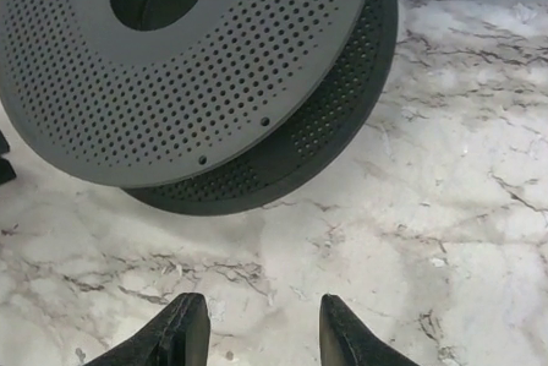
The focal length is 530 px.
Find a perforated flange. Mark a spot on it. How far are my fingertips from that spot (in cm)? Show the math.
Where the fingertips would meet: at (261, 307), depth ≈ 14.9 cm
Perforated flange: at (297, 151), depth ≈ 25.1 cm
Forward = object depth - fingertip depth = 25.1 - 14.9 = 10.2 cm
Right of the fingertips ≈ 1.3 cm
Down from the fingertips ≈ -6.1 cm
Distance = √(forward² + right² + down²) = √(10.2² + 1.3² + (-6.1)²) = 12.0 cm
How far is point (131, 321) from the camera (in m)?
0.293
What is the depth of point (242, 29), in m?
0.218
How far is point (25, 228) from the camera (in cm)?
33.0
